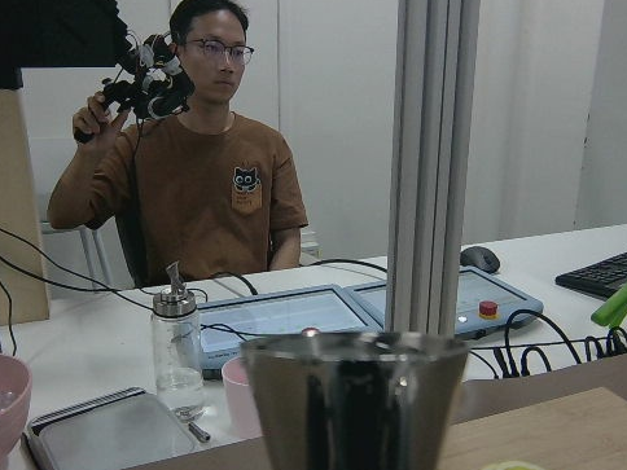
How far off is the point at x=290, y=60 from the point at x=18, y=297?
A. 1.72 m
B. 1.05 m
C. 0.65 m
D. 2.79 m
A.
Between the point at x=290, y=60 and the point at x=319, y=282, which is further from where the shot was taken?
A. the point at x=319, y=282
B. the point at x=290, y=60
B.
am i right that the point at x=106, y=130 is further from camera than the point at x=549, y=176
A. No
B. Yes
A.
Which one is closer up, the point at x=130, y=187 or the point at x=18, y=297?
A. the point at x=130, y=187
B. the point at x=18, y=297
B.
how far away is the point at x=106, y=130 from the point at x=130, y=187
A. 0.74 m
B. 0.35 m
B.
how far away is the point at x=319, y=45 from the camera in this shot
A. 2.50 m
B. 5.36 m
A.
